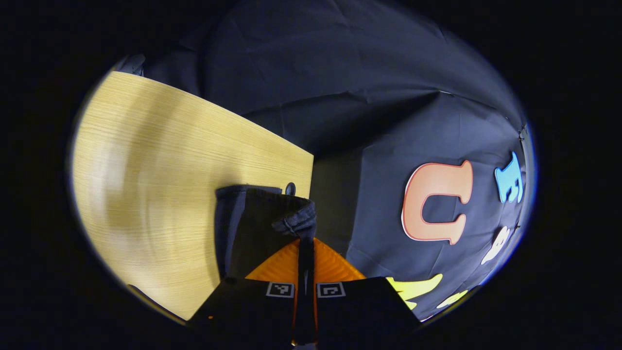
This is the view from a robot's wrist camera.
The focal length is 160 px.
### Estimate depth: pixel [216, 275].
0.206 m.

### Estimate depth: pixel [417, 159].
0.372 m.

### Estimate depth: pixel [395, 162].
0.397 m.

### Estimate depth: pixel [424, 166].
0.363 m.

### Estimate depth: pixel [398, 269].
0.361 m.

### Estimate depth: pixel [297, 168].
0.477 m.

